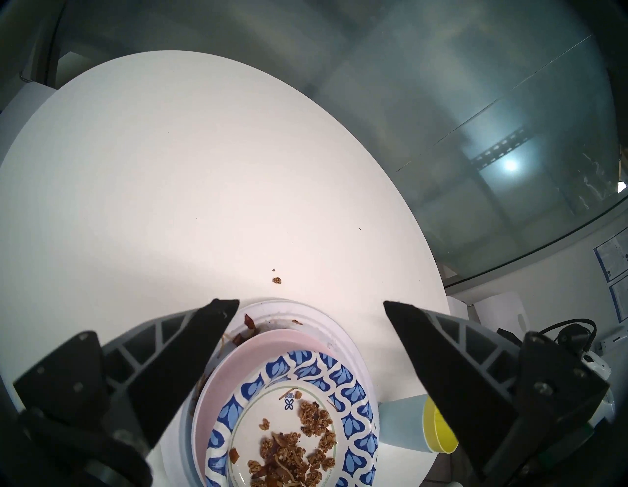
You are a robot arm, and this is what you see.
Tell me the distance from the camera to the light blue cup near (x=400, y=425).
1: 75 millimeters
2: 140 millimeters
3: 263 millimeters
3

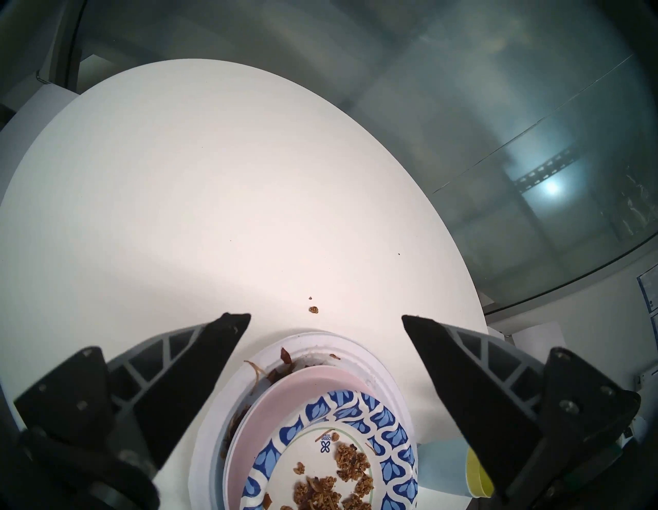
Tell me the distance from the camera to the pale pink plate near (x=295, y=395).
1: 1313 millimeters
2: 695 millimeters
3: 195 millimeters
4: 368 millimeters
3

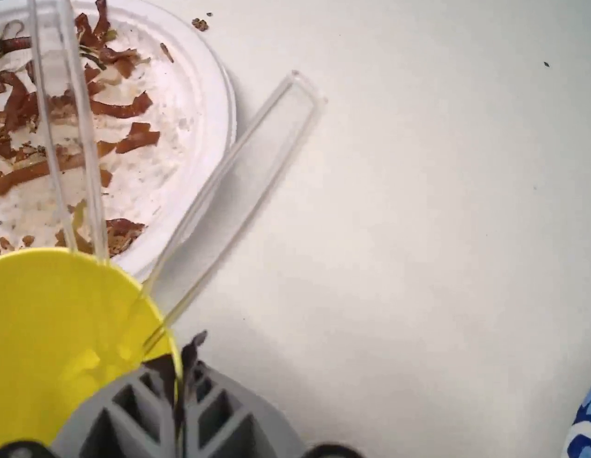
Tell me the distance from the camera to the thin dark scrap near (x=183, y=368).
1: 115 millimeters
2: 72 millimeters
1

